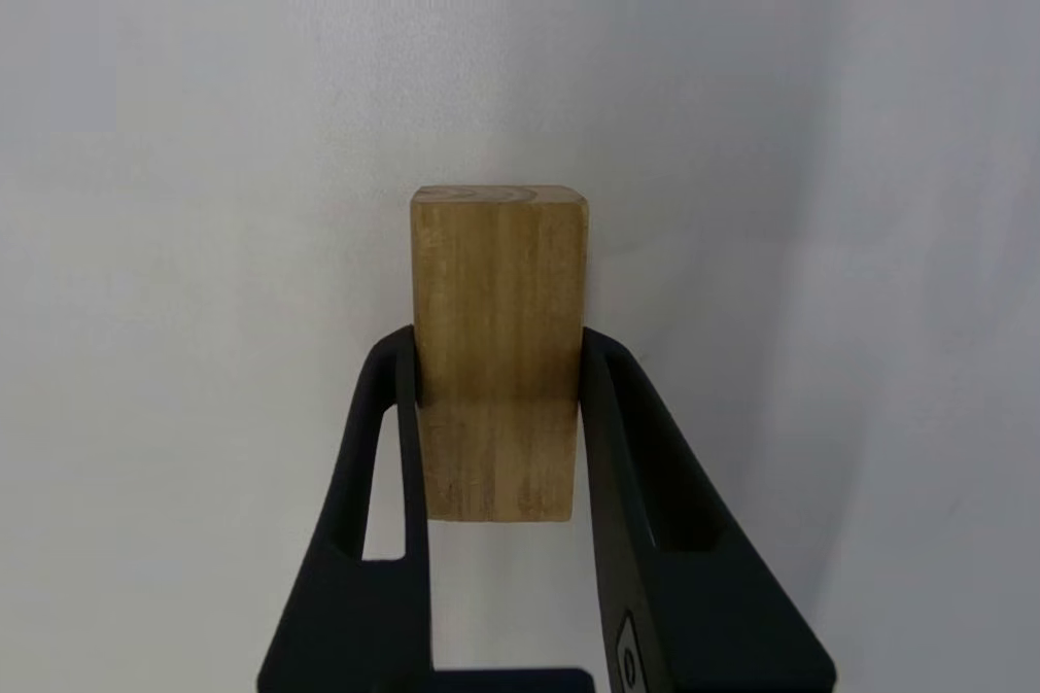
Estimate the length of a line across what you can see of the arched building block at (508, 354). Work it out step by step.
Physical size ≈ 2.8 cm
Edge pixels: (418, 354), (580, 354)
Size in the image = 580 - 418 = 162 px
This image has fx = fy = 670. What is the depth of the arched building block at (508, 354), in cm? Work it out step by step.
Distance from the camera = focal length · physical size / size in the image = 670 · 2.8 / 162 = 11.6 cm
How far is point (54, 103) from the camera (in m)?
0.14
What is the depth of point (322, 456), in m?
0.16
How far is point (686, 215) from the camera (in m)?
0.13
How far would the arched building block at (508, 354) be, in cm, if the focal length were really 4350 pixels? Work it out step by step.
Distance from the camera = focal length · physical size / size in the image = 4350 · 2.8 / 162 = 75.2 cm
